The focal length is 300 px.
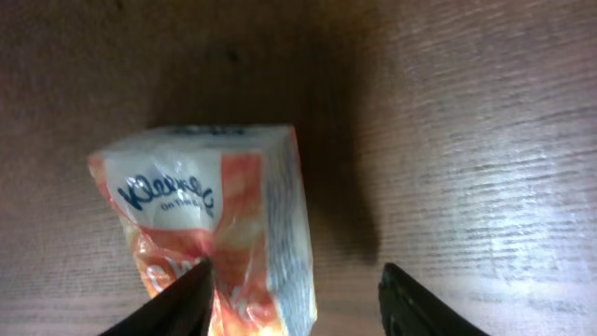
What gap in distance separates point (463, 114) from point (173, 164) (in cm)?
7.5

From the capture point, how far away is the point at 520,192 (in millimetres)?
84

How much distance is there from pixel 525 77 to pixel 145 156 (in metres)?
0.096

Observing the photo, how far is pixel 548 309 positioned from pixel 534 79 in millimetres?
76

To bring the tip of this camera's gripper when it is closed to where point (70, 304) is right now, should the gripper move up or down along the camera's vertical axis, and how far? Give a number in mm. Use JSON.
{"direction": "down", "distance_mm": 34}

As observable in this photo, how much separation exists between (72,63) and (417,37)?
102 mm

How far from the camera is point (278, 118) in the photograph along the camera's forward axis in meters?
0.088

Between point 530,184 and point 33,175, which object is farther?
point 33,175

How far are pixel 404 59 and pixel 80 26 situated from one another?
0.093 meters

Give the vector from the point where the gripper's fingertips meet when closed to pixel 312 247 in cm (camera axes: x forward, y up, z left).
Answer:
(1.0, 0.7, -0.6)

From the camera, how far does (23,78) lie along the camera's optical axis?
10.0cm

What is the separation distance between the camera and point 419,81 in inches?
3.07

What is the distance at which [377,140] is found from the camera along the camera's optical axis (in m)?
0.086

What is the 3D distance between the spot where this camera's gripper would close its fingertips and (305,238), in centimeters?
1.3

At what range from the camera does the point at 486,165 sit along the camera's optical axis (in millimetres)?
83

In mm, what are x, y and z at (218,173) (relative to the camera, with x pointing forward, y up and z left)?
(72, -1, 18)

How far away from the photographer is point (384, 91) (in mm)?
80

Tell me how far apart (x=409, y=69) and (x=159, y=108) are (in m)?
0.074

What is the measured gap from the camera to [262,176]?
7.4 centimetres

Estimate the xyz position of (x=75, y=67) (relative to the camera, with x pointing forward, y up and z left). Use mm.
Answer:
(95, 31, 70)

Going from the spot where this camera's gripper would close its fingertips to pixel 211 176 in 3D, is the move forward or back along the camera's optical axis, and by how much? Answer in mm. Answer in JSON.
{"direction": "back", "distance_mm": 22}

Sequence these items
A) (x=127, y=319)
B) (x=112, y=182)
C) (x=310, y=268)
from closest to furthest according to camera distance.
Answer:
(x=127, y=319) < (x=112, y=182) < (x=310, y=268)

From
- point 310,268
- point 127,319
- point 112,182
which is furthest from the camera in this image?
point 310,268

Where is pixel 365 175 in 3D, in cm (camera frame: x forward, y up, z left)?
(9.1, -0.3, -2.1)

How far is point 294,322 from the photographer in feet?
0.307

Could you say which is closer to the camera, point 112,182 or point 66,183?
point 112,182
